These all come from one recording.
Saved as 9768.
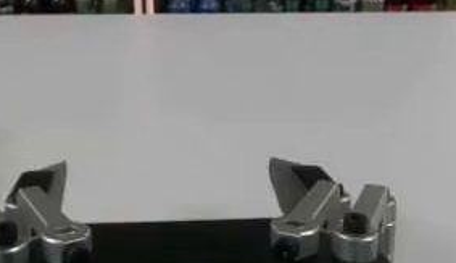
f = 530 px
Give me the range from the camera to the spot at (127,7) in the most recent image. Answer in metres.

1.39 m or so.

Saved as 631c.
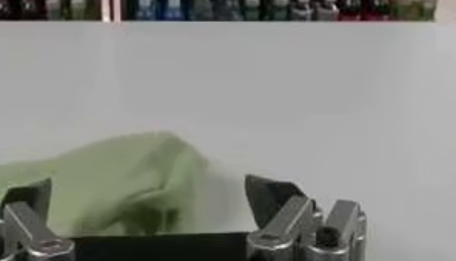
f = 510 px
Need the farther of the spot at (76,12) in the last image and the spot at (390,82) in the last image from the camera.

That's the spot at (76,12) in the last image.

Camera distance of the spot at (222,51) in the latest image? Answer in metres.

I'd say 0.55 m.

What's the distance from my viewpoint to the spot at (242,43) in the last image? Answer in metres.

The depth is 0.56 m.

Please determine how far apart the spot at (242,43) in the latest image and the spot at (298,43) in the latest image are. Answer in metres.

Just about 0.06 m.

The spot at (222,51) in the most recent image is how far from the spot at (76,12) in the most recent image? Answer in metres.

The distance is about 0.96 m.

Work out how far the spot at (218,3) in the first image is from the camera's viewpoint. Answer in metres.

Somewhere near 1.44 m.

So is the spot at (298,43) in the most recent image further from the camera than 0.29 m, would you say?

Yes.

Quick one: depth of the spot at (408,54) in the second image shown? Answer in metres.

The spot at (408,54) in the second image shown sits about 0.57 m away.

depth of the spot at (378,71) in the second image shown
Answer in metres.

Estimated at 0.53 m.

